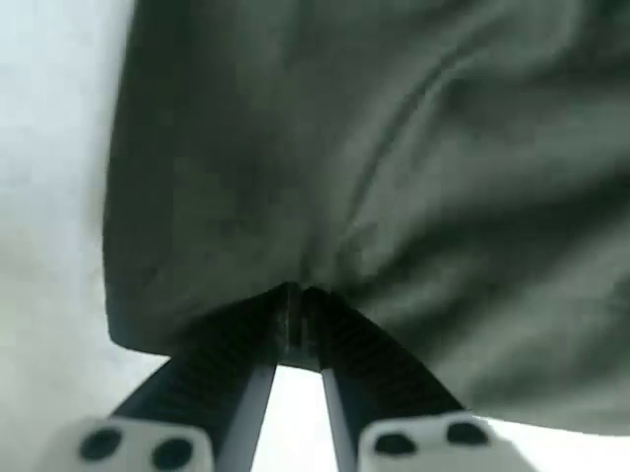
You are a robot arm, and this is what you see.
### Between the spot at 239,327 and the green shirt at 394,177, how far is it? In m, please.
about 0.057m

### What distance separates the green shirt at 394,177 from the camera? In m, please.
about 0.121m

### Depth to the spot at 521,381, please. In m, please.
about 0.124m

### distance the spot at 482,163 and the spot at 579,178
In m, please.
about 0.024m

